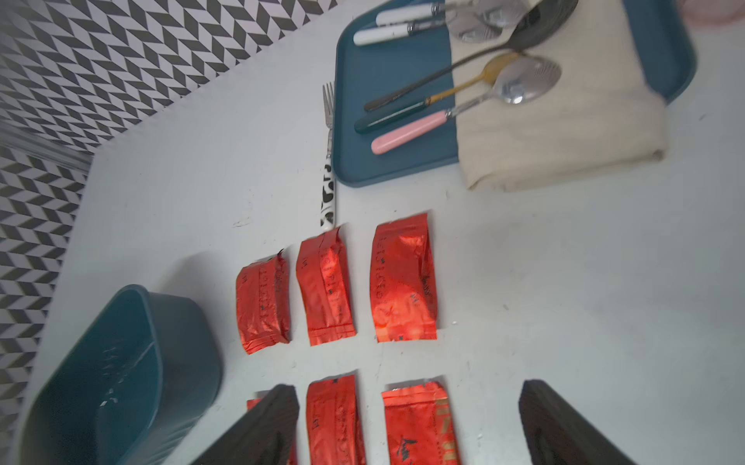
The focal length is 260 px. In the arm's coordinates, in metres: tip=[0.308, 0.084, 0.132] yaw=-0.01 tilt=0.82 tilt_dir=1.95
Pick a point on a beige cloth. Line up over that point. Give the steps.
Beige cloth: at (565, 132)
Spot straight below the gripper: (453, 353)
Gap right in the image ≈ 0.095 m
Gap up in the image ≈ 0.152 m
Image right, in the arm's axes = (cos(yaw), sin(yaw)) = (cos(-0.01), sin(-0.01)) = (1.000, -0.010)
Image up, in the arm's axes = (-sin(yaw), cos(yaw)) = (0.010, 1.000)
Move = gap right × image right + gap up × image up = 0.095 × (1.000, -0.010) + 0.152 × (0.010, 1.000) = (0.097, 0.151) m
Target = tip + move = (0.308, 0.084) + (0.097, 0.151) = (0.405, 0.235) m
Distance to move = √(0.097² + 0.151²) = 0.179 m
Lined up before the move (within 0.02 m)? 0.179 ≥ 0.02, so no
